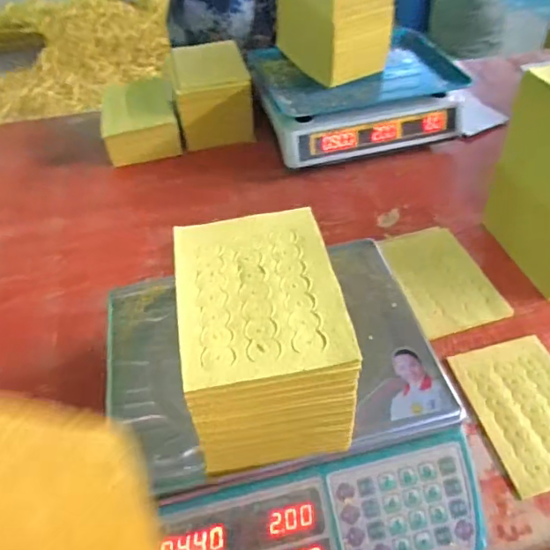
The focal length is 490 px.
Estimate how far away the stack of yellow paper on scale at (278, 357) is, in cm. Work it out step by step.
Opposite edges: (251, 214), (290, 460)
True size ≈ 20.4 cm
Size in the image = √((290 − 251)² + (460 − 214)²) = 249 px
Depth = focal length × true size ÷ size in the image = 490 × 20.4 ÷ 249 = 40.1 cm
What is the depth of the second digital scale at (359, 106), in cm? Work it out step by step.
Opposite edges: (265, 112), (471, 78)
True size ≈ 36.7 cm
Size in the image = √((471 − 265)² + (112 − 78)²) = 209 px
Depth = focal length × true size ÷ size in the image = 490 × 36.7 ÷ 209 = 86.0 cm
